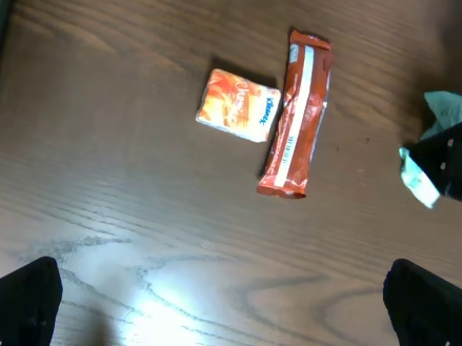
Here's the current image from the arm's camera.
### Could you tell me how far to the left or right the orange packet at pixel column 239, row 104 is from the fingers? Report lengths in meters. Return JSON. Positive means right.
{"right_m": 0.018}

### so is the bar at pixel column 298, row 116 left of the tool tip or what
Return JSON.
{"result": false}

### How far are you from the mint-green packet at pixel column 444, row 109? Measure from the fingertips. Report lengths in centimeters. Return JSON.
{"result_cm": 38.7}

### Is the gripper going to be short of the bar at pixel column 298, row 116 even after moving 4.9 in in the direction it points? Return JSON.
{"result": true}

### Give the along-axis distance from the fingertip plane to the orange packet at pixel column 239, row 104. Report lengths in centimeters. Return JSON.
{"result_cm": 25.1}

